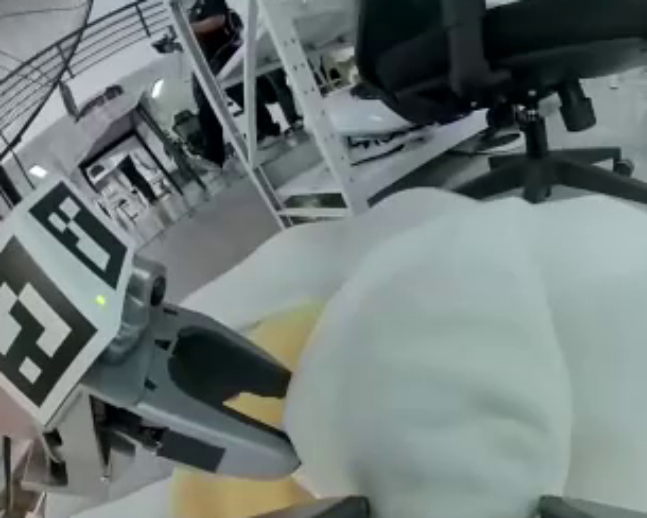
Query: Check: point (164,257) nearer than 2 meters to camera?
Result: Yes.
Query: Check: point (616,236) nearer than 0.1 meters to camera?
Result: No.
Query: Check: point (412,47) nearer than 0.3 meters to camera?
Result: No.
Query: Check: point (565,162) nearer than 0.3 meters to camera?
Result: No.
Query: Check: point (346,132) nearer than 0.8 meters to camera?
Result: No.
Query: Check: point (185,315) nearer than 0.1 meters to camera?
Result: No.
